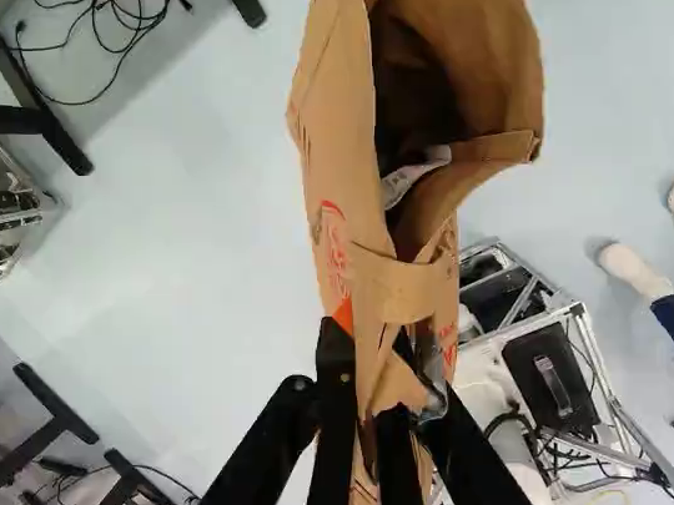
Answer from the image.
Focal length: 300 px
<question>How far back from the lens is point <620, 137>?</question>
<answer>89.9 cm</answer>
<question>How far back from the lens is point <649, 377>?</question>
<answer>111.4 cm</answer>
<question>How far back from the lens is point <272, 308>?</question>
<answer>132.2 cm</answer>
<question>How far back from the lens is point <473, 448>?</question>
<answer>9.3 cm</answer>
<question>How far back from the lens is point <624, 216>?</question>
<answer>96.6 cm</answer>
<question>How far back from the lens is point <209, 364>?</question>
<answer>147.4 cm</answer>
